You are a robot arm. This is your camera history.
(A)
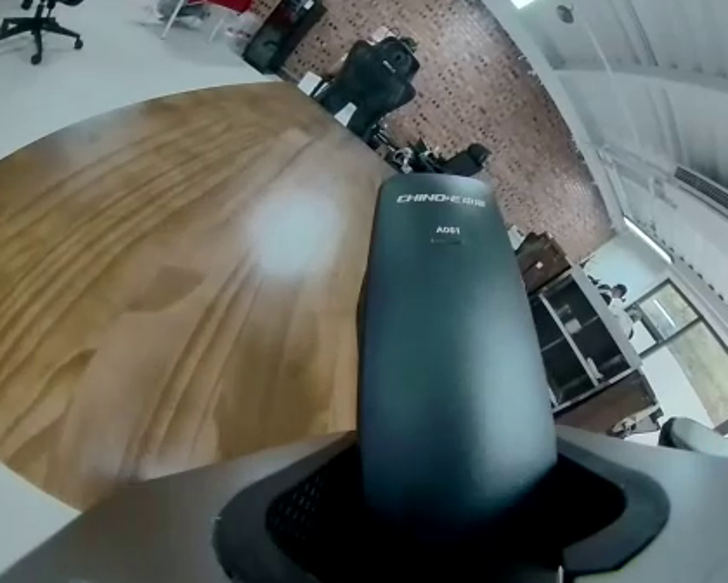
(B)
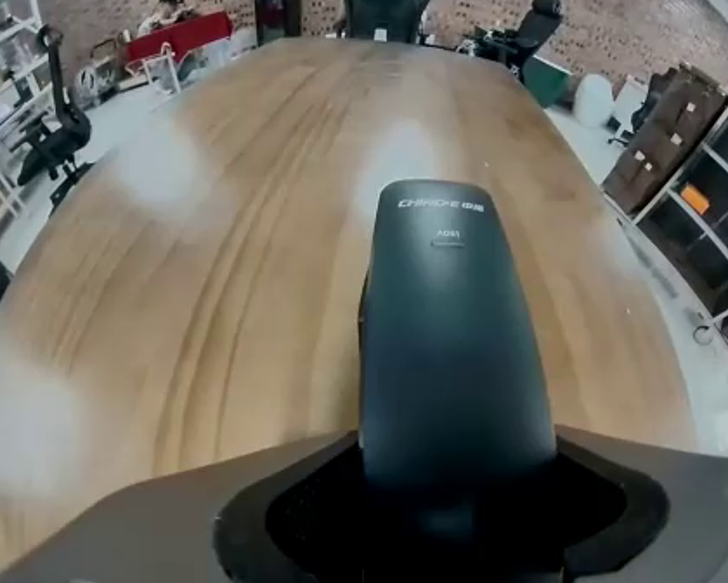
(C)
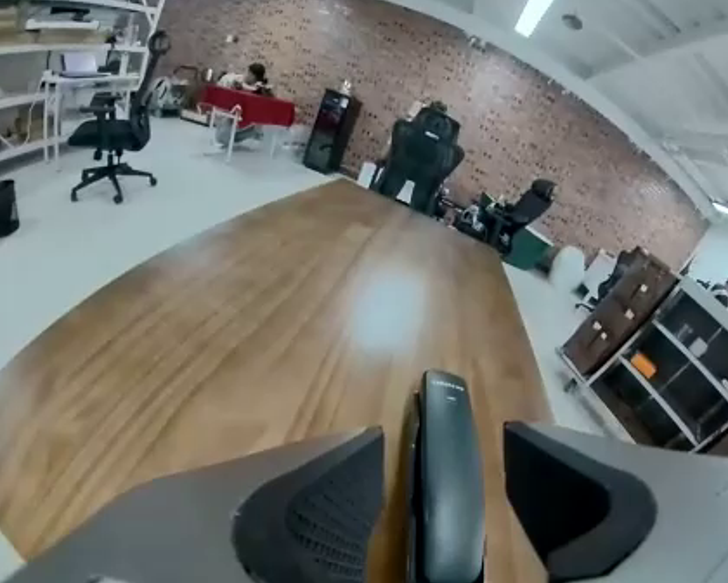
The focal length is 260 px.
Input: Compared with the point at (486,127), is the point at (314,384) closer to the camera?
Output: Yep
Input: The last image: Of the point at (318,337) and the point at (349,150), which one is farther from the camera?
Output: The point at (349,150)
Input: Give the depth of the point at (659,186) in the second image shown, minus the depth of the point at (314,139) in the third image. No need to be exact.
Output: -2.2 m
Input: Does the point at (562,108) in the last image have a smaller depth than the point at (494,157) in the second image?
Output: Nope
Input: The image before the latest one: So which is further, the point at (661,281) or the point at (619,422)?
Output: The point at (661,281)
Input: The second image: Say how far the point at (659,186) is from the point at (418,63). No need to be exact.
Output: Around 1.3 m
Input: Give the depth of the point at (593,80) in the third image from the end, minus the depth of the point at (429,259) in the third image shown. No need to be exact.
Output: 1.0 m
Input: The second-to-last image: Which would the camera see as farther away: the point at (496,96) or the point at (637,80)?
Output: The point at (637,80)
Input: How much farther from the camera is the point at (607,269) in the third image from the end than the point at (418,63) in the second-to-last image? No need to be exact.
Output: 2.8 m
